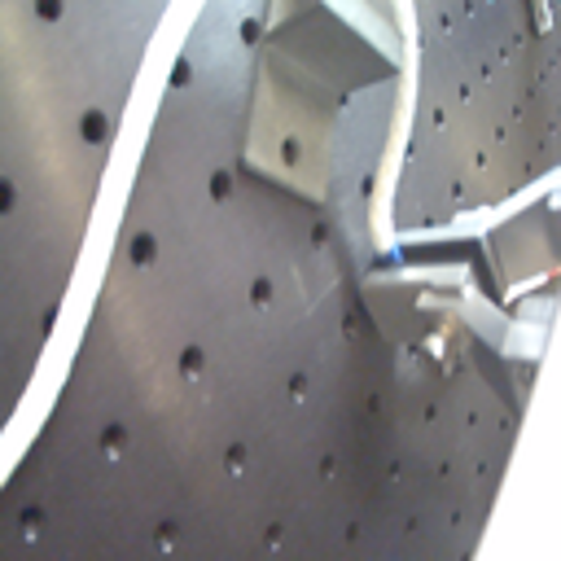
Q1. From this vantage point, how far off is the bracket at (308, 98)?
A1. That's 13.0cm.

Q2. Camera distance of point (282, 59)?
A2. 12.4cm, roughly.

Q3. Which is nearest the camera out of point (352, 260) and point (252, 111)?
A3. Should be point (252, 111).

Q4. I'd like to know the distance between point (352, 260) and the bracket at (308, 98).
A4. approx 4.1cm

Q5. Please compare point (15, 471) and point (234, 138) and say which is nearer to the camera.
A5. That's point (15, 471).

